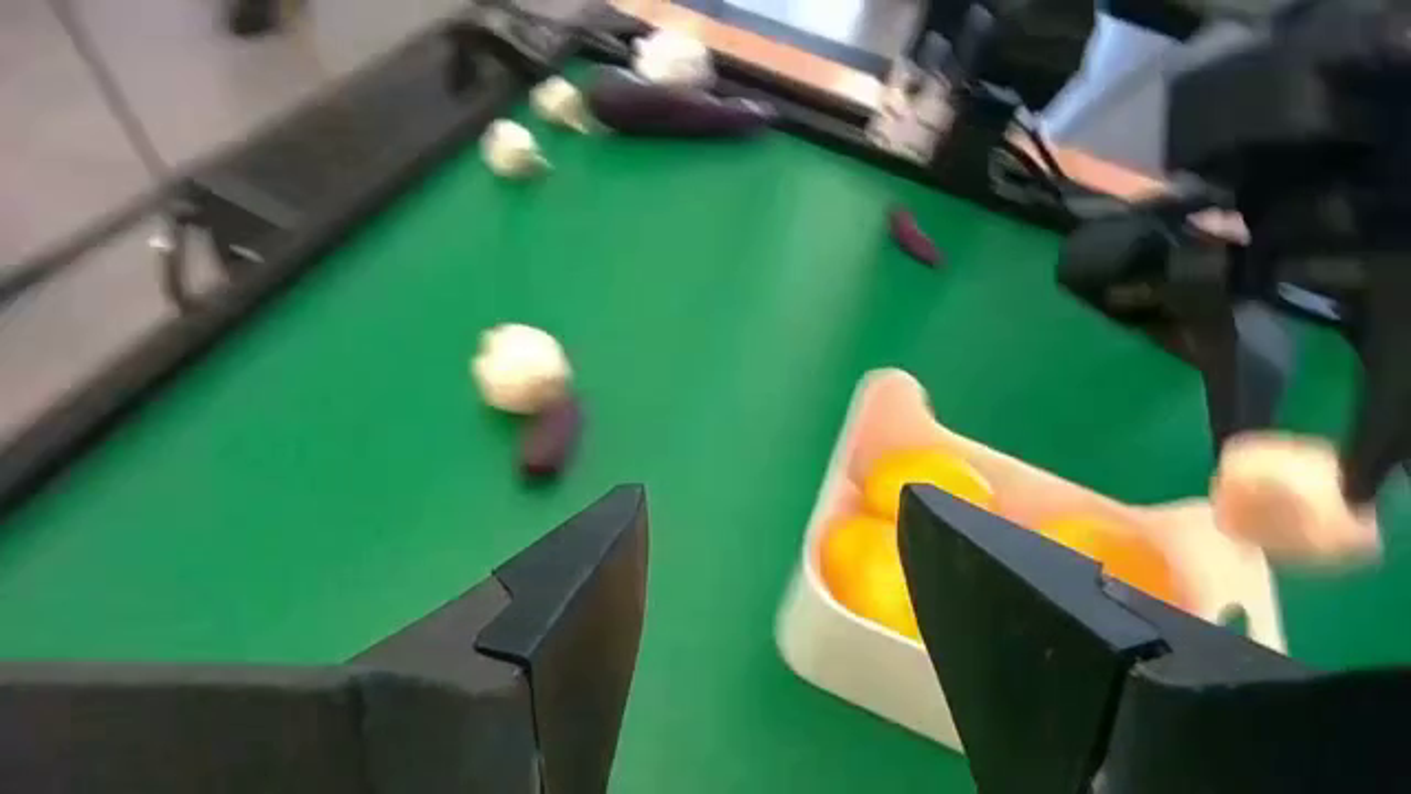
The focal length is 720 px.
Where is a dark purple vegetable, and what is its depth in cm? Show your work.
Pixel: (640, 109)
Edges: (585, 92), (755, 132)
Size in the image = √((755 − 585)² + (132 − 92)²) = 175 px
Actual size ≈ 14.7 cm
Distance = focal length × actual size / size in the image = 720 × 14.7 / 175 = 60.5 cm
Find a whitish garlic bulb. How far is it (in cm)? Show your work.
Pixel: (521, 373)
Edges: (499, 326), (540, 409)
Size in the image = √((540 − 499)² + (409 − 326)²) = 93 px
Actual size ≈ 4.9 cm
Distance = focal length × actual size / size in the image = 720 × 4.9 / 93 = 37.9 cm
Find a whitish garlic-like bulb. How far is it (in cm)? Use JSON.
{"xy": [1286, 510], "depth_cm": 21.2}
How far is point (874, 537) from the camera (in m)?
0.316
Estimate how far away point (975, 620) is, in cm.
8.3
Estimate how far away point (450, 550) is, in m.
0.333
